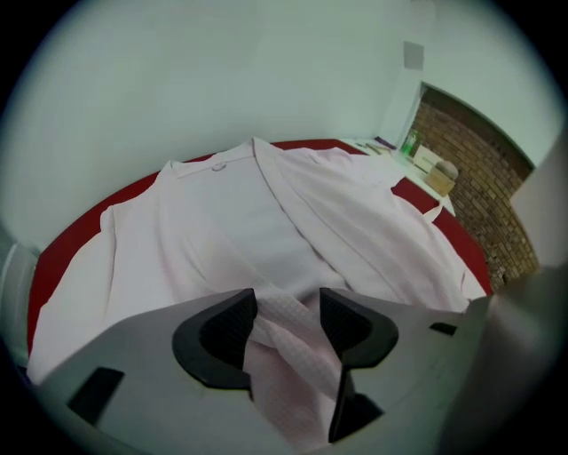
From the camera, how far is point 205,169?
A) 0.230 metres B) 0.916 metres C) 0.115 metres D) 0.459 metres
A
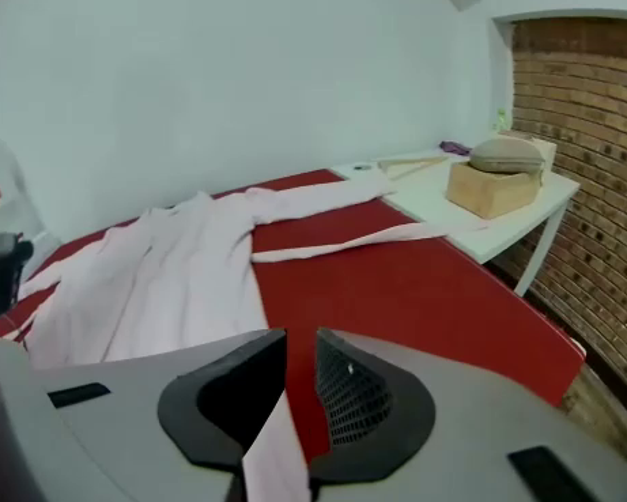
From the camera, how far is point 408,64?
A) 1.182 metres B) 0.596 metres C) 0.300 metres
B
